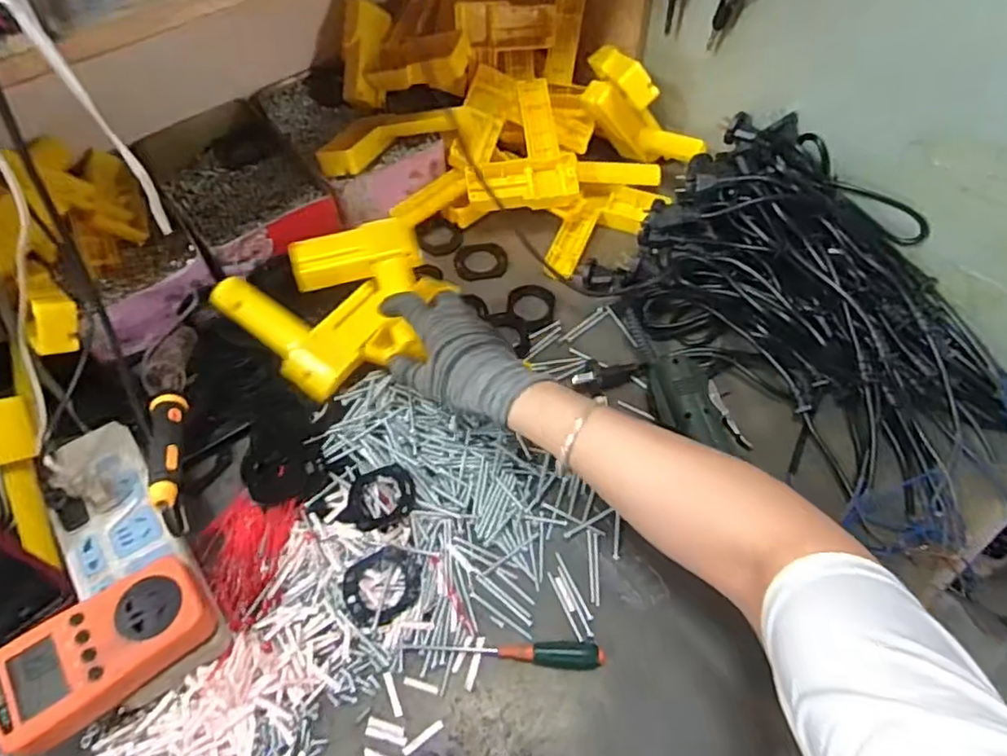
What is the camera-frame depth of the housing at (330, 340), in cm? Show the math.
Edge pixels: (236, 323), (413, 231)
True size across the line of sight ≈ 18.4 cm
Apparent size = √((413 − 236)² + (323 − 231)²) = 199 px
Focal length ≈ 620 px
Distance = focal length × true size / apparent size = 620 × 18.4 / 199 = 57.3 cm
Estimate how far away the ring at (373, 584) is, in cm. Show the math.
Edge pixels: (383, 547), (383, 625)
True size across the line of sight ≈ 6.0 cm
Apparent size = 625 − 547 = 78 px
Distance = focal length × true size / apparent size = 620 × 6.0 / 78 = 47.7 cm
